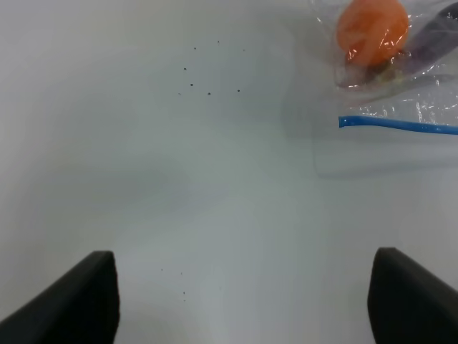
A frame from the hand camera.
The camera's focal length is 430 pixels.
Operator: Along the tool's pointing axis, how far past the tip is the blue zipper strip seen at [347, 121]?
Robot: 35.9 cm in the pointing direction.
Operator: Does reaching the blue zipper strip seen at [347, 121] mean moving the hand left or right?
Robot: Pretty sure it's right.
